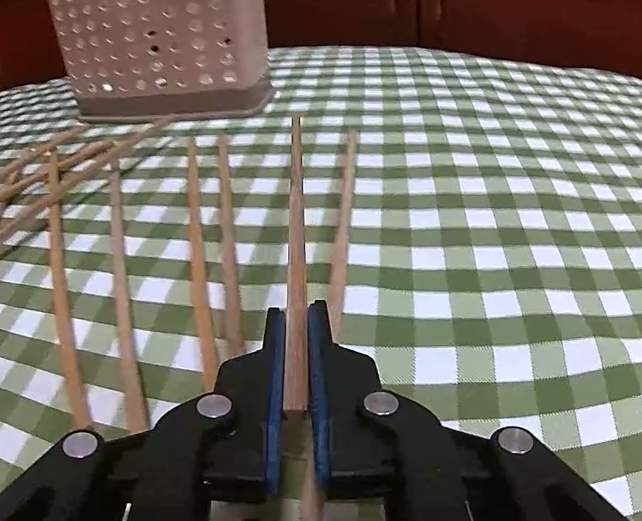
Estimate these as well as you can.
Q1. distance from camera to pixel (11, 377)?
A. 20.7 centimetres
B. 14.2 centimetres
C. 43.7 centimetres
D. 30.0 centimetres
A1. B

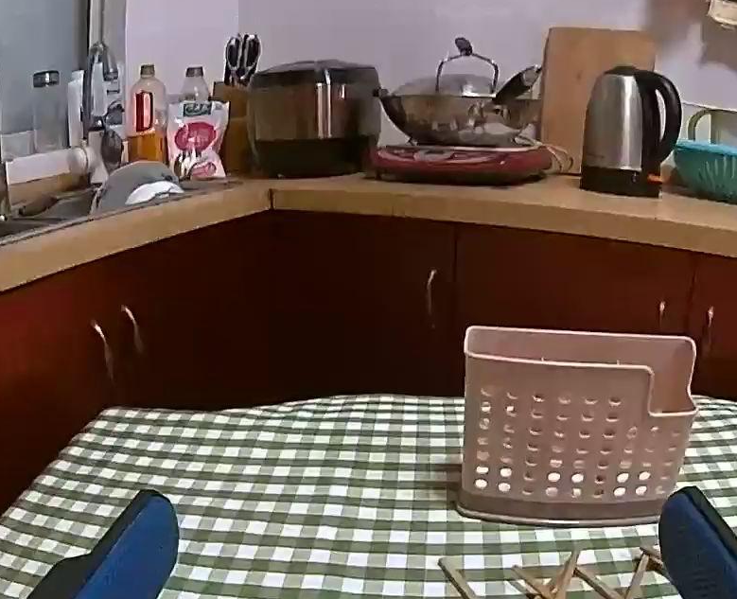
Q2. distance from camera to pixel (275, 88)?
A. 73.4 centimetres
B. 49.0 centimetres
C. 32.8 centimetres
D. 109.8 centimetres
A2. D

